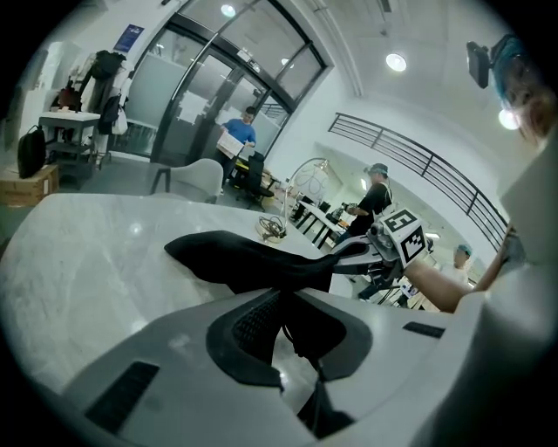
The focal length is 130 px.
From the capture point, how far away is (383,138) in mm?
2691

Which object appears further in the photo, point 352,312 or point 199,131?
point 199,131

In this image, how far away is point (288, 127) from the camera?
9.859ft

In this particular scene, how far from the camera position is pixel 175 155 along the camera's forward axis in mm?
2082

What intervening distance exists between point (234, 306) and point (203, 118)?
3216mm

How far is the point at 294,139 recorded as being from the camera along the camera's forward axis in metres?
3.23

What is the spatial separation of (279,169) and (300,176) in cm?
345.6

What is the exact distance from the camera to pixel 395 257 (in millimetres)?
177

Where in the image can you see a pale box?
(231, 140)

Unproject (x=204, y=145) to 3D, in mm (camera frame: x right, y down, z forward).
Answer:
(-1653, -1650, 2328)

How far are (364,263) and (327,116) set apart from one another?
4.74 metres

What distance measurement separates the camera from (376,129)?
2783 millimetres

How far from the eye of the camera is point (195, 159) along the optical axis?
2394mm

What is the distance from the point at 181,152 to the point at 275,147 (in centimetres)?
225.2

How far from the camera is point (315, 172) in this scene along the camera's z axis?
1.420 feet

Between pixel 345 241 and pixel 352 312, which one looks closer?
pixel 352 312

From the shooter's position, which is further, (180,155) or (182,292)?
(180,155)

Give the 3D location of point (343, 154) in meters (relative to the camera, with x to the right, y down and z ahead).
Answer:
(1.769, -2.012, 3.403)
